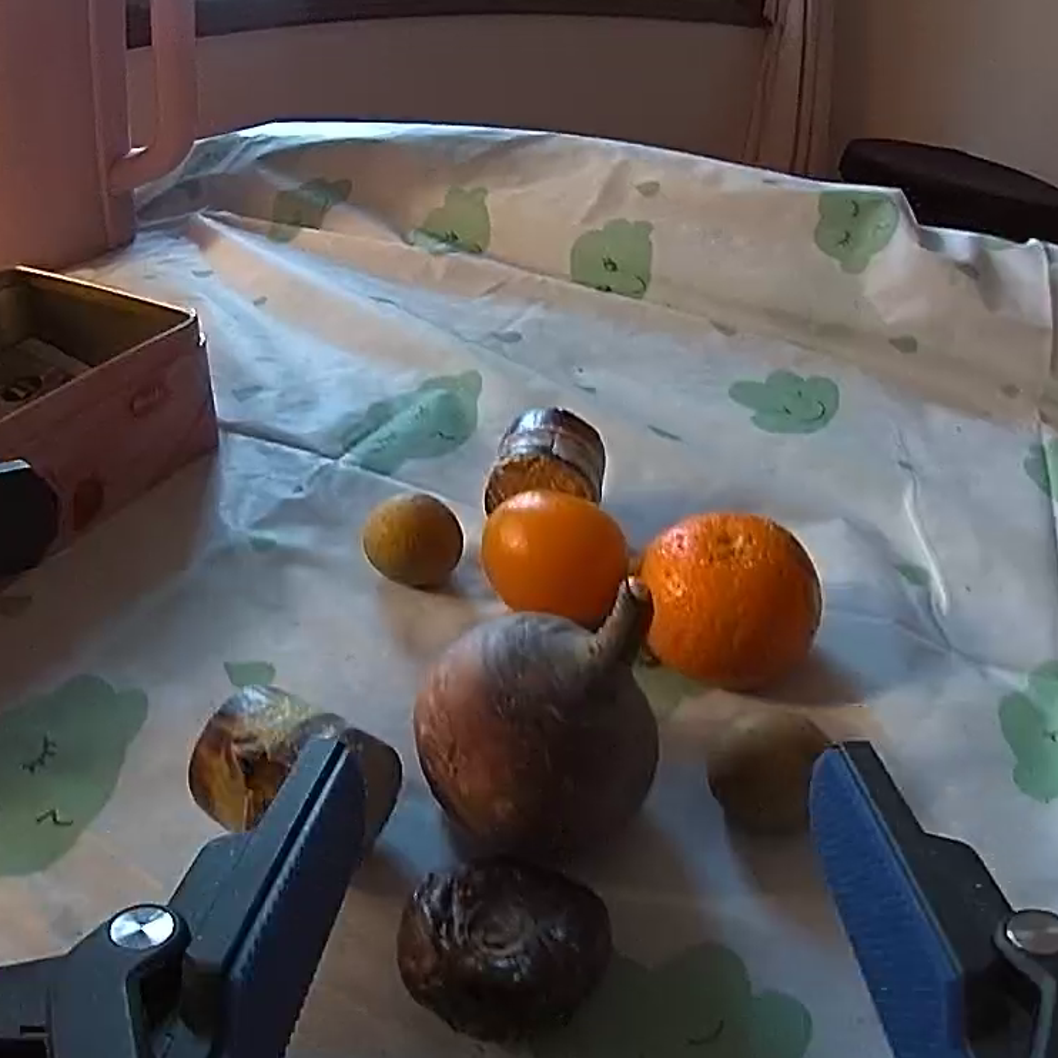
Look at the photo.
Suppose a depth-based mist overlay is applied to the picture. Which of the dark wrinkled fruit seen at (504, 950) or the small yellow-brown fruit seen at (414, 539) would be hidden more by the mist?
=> The small yellow-brown fruit
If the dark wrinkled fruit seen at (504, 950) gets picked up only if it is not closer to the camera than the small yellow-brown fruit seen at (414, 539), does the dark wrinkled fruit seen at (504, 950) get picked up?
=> No
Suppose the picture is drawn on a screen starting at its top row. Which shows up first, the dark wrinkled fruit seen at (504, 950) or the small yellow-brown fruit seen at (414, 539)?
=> The small yellow-brown fruit
